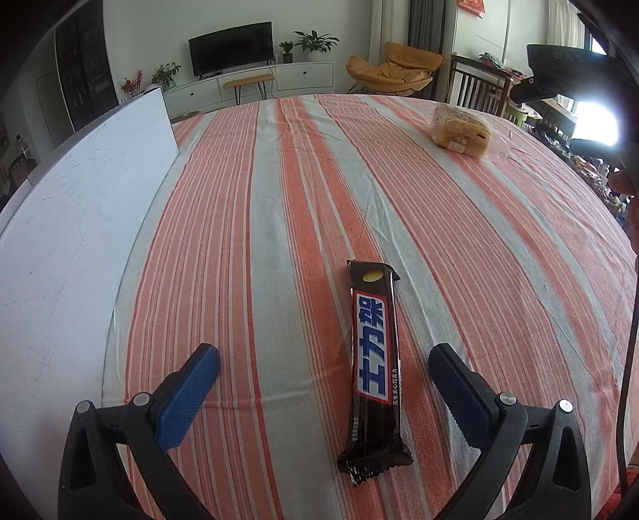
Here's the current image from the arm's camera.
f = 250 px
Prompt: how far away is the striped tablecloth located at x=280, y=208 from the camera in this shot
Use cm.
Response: around 17.6 cm

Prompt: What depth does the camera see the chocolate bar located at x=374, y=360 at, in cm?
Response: around 9.3 cm

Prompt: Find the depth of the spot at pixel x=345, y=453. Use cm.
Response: around 7.8 cm

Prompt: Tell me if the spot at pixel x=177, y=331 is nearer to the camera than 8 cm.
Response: no

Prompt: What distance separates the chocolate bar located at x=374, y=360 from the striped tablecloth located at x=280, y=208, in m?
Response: around 0.128 m

